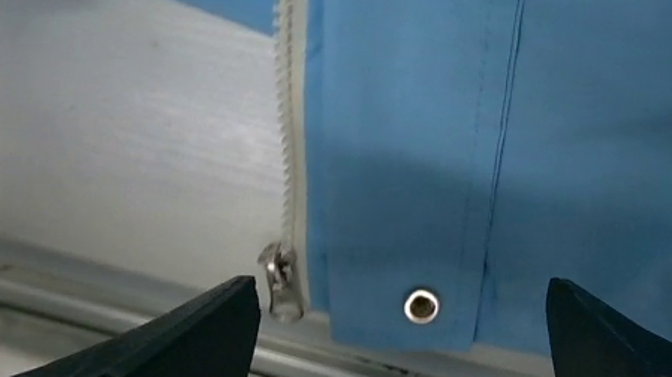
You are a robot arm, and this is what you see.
After a horizontal flip of the image, would the zipper slider near 280,279 sit on the left side of the metal eyelet near 421,304?
no
Suppose a coordinate system puts the metal eyelet near 421,304 at a lower x than the zipper slider near 280,279. Toward which image side, left or right, does x increase?
left
